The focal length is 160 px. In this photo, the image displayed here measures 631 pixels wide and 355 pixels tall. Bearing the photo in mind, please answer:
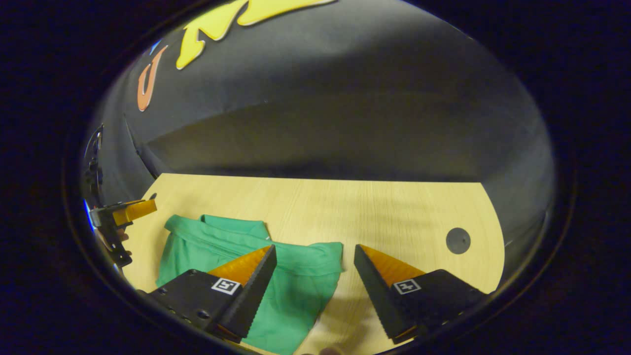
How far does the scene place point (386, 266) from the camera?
0.316 ft

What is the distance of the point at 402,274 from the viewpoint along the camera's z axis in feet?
0.270

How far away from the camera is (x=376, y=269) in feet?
0.307

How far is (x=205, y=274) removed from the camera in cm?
7.1

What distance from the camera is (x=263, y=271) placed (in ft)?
0.349

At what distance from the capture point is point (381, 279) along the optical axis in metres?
0.079

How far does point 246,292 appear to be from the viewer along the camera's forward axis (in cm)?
6.8

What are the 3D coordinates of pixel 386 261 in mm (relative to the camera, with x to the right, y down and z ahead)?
(57, 59, 104)

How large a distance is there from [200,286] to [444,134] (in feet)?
1.378

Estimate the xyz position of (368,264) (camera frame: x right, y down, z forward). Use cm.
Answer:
(4.2, 6.1, 10.5)

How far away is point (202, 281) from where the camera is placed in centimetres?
6.3

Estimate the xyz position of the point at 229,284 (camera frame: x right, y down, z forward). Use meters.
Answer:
(-0.046, 0.058, 0.067)

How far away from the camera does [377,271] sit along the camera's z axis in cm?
9.1
